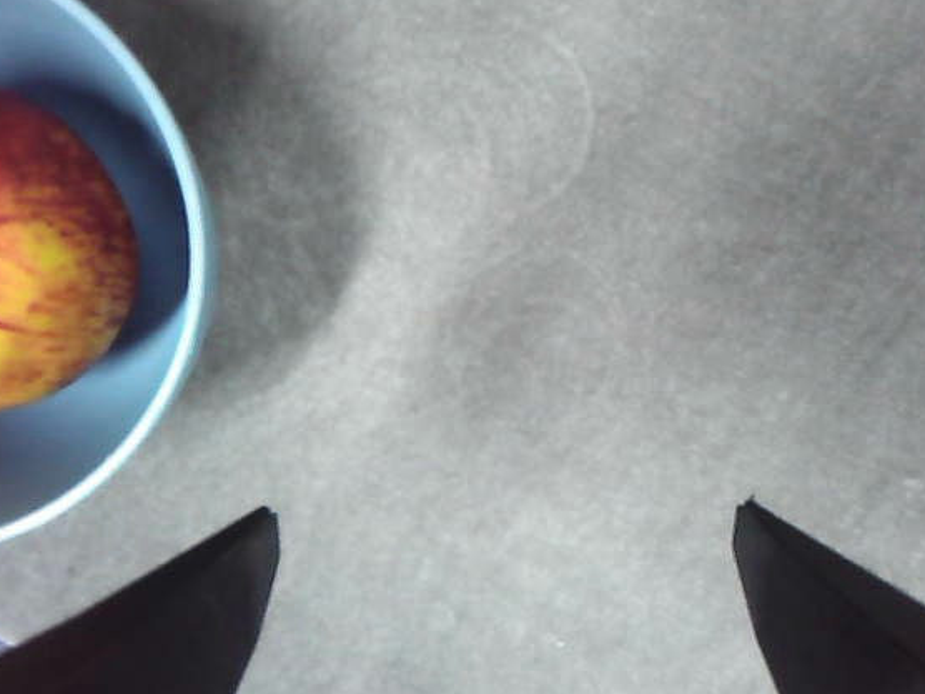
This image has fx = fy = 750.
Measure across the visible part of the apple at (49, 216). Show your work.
Physical size ≈ 5.9 cm
Edges: (49, 114), (49, 393)
Size in pixels = 393 - 114 = 279 px
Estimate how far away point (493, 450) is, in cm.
21.1
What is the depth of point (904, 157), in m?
0.214
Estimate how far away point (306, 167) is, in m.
0.202
